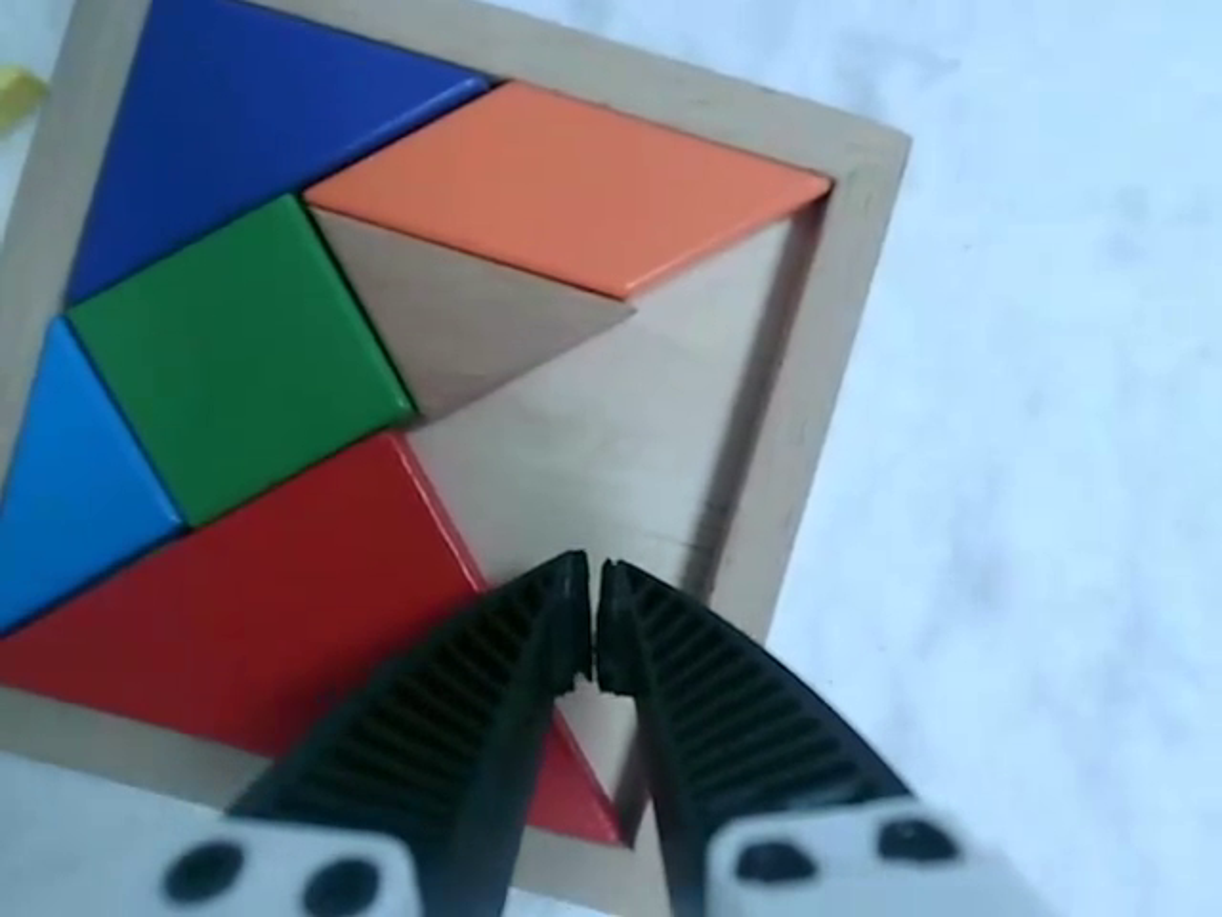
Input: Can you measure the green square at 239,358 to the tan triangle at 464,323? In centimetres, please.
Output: 3.4 centimetres
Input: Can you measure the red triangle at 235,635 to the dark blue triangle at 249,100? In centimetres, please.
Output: 8.1 centimetres
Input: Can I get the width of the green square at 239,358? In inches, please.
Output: 1.5 inches
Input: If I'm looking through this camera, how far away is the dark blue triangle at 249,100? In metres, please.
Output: 0.131 metres
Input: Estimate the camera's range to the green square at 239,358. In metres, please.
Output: 0.130 metres
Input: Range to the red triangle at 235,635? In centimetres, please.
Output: 13.1 centimetres
